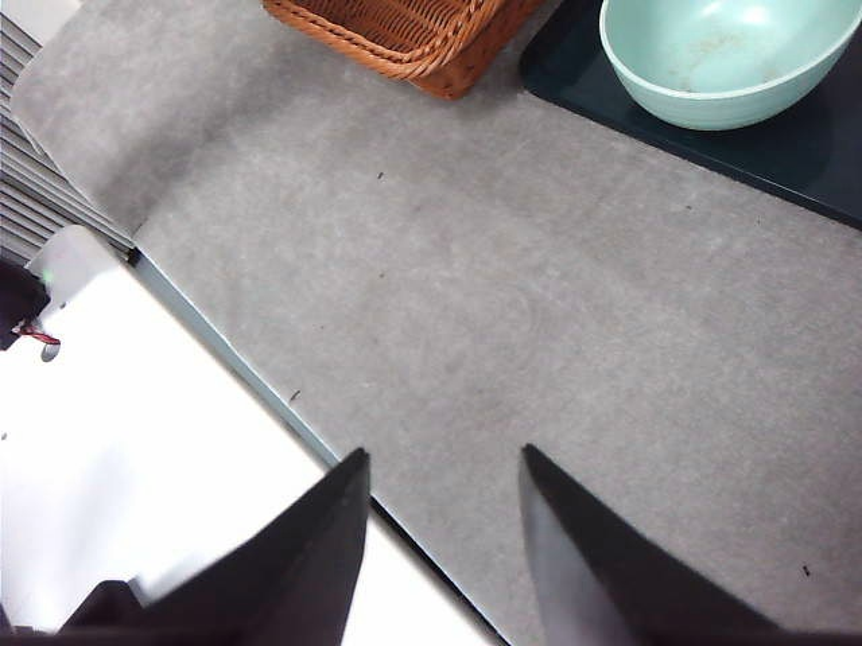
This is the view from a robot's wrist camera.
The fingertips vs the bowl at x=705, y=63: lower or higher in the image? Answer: Lower
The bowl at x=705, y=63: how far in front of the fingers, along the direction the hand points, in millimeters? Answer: 274
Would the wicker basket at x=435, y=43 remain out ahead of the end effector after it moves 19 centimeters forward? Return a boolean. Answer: True
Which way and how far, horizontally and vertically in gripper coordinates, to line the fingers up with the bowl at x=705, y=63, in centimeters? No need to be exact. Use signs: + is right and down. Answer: [15, -8]
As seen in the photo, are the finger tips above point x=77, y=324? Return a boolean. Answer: False
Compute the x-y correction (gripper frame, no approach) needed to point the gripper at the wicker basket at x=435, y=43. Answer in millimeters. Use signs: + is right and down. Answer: [-4, -94]
